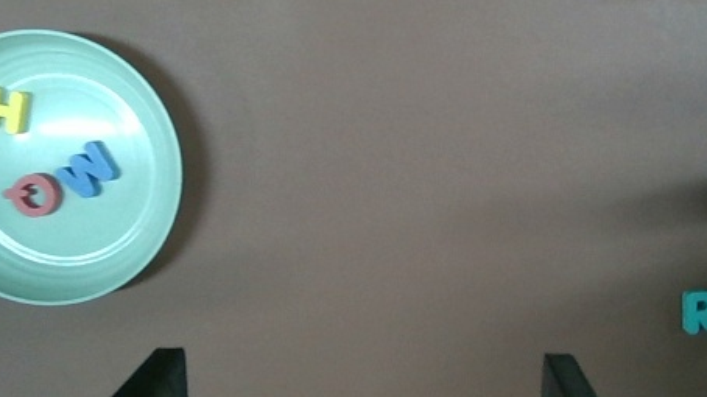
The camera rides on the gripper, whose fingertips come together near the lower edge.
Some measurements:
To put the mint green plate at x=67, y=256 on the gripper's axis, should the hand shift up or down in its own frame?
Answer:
down
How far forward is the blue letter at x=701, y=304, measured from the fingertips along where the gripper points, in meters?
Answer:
0.305 m
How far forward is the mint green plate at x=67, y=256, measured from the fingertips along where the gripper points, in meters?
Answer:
0.287 m
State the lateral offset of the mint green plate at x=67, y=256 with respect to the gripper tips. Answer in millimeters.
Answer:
left by 245 mm
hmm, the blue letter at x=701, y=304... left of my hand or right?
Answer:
right
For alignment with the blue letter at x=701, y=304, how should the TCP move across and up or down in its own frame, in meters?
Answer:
right by 0.245 m / down by 0.083 m
